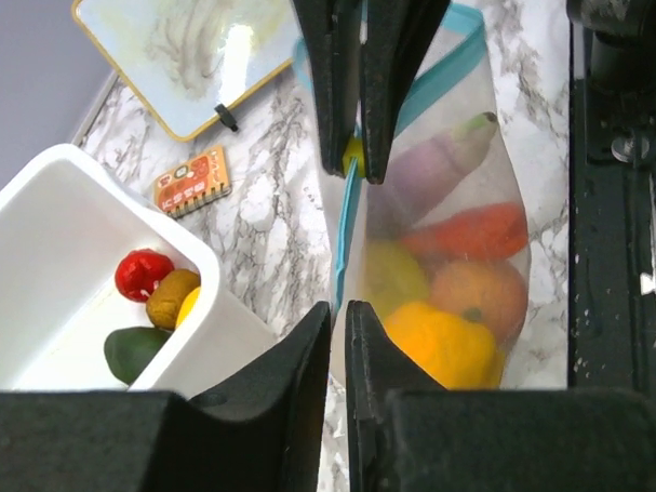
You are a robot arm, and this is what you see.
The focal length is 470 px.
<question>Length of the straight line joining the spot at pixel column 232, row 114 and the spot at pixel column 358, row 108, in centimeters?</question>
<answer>roughly 52.4 centimeters</answer>
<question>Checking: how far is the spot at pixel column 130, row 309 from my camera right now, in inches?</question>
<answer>roughly 21.4 inches</answer>
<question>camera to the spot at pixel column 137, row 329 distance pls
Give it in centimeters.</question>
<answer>roughly 46.6 centimeters</answer>
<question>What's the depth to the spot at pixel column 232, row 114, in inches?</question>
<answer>roughly 25.6 inches</answer>
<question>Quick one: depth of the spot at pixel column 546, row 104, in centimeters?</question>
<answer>roughly 46.3 centimeters</answer>
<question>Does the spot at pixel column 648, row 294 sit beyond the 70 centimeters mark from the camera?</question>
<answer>no</answer>
